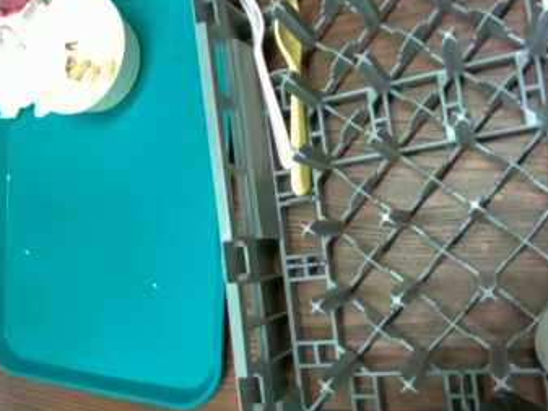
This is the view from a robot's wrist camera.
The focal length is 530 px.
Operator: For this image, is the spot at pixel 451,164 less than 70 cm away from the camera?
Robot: Yes
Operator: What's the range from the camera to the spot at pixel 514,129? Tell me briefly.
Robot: Around 38.7 cm.
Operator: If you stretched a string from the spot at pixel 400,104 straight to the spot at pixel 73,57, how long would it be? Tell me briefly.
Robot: Straight line: 33.6 cm.
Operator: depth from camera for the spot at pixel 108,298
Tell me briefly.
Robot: I'd estimate 52.4 cm.
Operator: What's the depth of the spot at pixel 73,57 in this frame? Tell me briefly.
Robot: It's 53.8 cm away.
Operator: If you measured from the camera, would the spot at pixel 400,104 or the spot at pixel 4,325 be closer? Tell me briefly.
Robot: Going with the spot at pixel 400,104.
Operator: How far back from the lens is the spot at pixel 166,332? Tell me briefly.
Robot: 49.7 cm from the camera.
